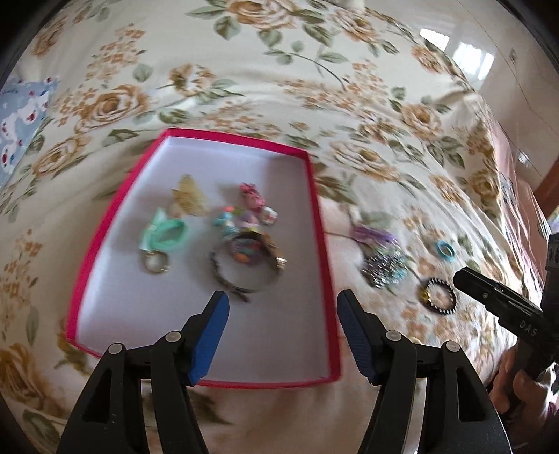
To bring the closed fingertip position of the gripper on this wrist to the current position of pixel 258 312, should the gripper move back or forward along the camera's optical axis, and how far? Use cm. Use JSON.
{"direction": "forward", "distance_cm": 4.1}

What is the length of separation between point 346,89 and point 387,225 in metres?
0.41

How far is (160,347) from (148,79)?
1.640 ft

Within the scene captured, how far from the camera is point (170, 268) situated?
0.17 m

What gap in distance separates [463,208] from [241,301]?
544 mm

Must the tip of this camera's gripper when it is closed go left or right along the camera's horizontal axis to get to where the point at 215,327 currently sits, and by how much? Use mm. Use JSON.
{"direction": "left", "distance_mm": 31}

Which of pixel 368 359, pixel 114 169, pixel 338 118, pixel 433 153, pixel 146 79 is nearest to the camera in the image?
pixel 368 359

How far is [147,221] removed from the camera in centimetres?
18.8

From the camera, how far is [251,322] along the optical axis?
16.5 cm

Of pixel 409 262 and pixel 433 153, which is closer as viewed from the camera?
pixel 409 262

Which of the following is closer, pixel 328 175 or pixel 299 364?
pixel 299 364

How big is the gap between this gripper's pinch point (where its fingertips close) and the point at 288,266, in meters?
0.07

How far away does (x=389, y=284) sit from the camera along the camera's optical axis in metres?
0.22

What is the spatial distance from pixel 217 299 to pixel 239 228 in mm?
118

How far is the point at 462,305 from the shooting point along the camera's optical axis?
0.21m

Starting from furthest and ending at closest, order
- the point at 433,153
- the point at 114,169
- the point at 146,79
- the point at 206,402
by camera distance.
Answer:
the point at 433,153 > the point at 146,79 > the point at 114,169 > the point at 206,402

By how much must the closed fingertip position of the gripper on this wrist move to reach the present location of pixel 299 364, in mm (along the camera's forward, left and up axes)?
(22, -14, -67)

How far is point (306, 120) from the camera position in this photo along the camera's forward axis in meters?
0.40

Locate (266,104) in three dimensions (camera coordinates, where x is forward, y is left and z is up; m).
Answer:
(0.400, 0.037, 0.293)

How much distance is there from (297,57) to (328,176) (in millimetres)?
344

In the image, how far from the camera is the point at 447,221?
1.059ft

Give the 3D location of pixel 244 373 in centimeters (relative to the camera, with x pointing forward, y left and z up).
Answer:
(14.0, 3.0, -10.3)

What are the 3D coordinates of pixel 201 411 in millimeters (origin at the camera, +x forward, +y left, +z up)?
(116, 63, -132)

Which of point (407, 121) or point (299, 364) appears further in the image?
point (407, 121)

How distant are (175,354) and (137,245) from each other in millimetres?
152

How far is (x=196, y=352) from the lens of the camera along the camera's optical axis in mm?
67

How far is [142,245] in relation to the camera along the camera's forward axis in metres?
0.16
